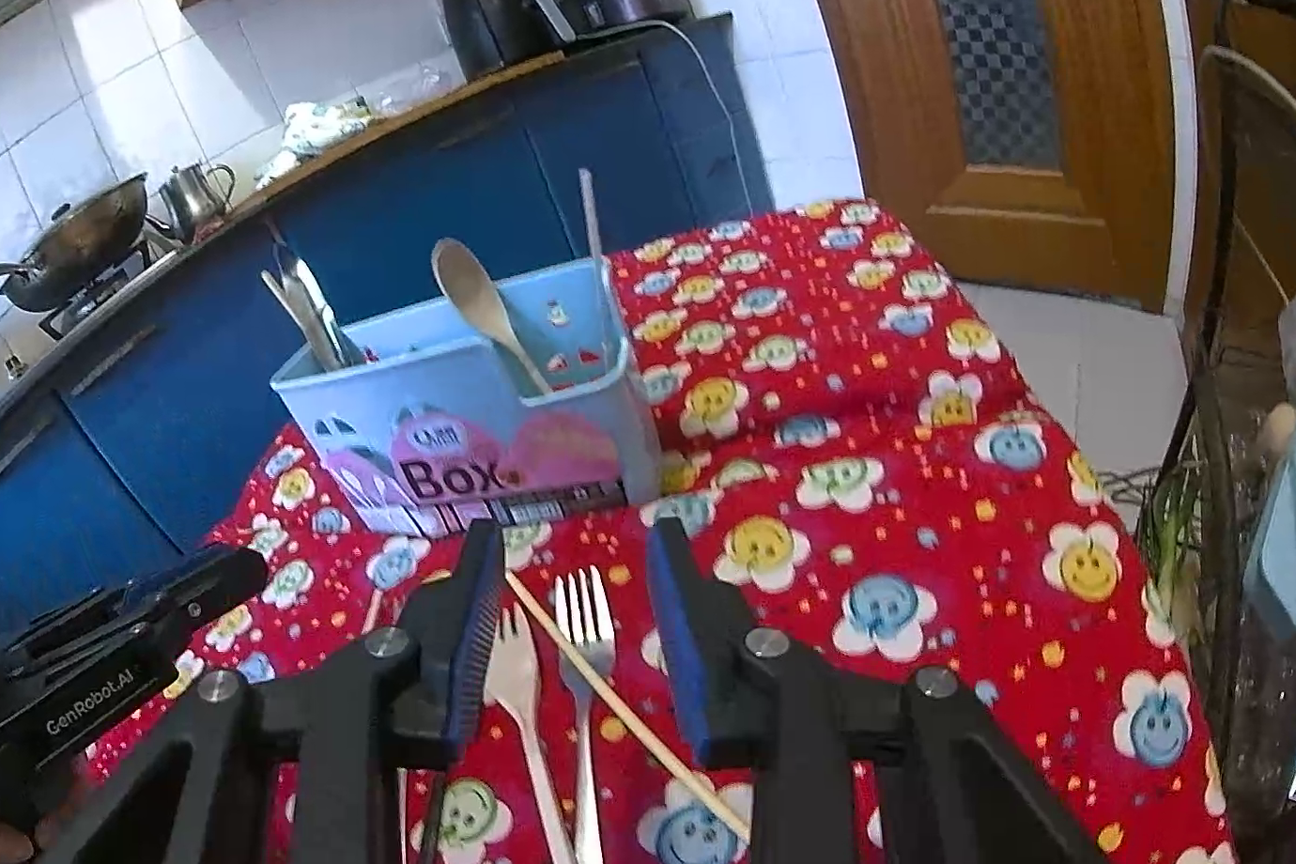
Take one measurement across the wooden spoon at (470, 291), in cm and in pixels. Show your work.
True size ≈ 8.8 cm
Edge pixels: (437, 242), (533, 383)
Apparent size = √((533 - 437)² + (383 - 242)²) = 171 px
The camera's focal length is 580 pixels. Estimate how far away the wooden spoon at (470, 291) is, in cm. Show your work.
Depth = focal length · true size / apparent size = 580 · 8.8 / 171 = 29.8 cm
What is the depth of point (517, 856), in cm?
14.9
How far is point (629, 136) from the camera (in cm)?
112.0
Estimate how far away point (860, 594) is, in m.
0.188
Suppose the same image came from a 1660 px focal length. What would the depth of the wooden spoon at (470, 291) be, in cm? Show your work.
Depth = focal length · true size / apparent size = 1660 · 8.8 / 171 = 85.4 cm
